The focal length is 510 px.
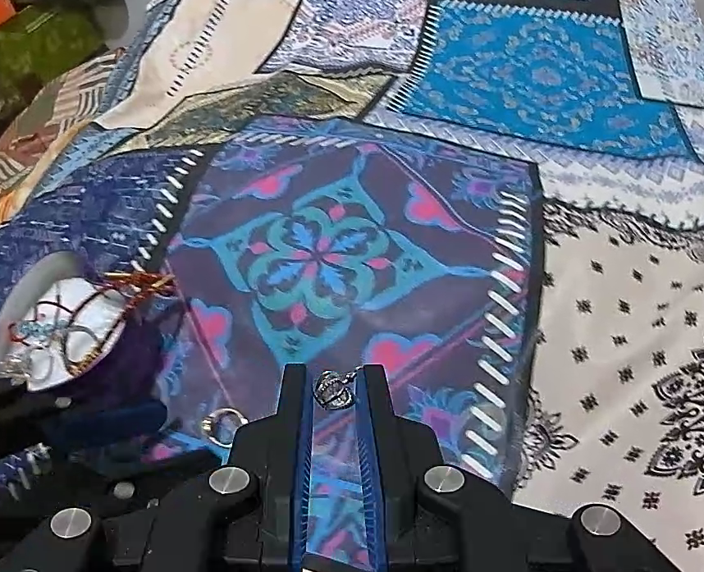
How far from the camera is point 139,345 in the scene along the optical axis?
0.758 feet

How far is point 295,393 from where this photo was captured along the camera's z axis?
10.6 centimetres

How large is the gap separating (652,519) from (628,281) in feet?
0.375

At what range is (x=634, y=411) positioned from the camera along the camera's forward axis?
0.176m

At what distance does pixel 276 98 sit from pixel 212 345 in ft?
0.777

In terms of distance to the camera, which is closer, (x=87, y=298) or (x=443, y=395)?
(x=443, y=395)

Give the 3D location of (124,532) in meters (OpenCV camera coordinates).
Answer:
(-0.035, 0.040, 0.068)

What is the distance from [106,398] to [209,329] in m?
0.064

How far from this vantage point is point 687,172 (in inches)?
11.43

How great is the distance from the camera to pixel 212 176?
296 mm

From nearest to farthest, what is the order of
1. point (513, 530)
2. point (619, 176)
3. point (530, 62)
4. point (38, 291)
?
point (513, 530)
point (38, 291)
point (619, 176)
point (530, 62)

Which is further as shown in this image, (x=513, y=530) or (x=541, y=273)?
(x=541, y=273)

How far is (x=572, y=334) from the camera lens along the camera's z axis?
198mm

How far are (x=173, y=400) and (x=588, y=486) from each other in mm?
189

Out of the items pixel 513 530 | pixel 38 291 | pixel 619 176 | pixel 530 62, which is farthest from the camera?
pixel 530 62

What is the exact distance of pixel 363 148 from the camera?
29.8 cm

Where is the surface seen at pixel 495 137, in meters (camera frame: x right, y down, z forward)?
(0.106, -0.107, 0.350)

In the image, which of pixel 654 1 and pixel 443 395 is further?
pixel 654 1

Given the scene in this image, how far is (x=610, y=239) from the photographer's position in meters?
0.227

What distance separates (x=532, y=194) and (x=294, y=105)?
0.663 feet

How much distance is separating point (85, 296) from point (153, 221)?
67mm

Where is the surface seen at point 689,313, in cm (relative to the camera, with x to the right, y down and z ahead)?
(14.5, 1.4, 18.3)

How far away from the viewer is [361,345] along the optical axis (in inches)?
8.74
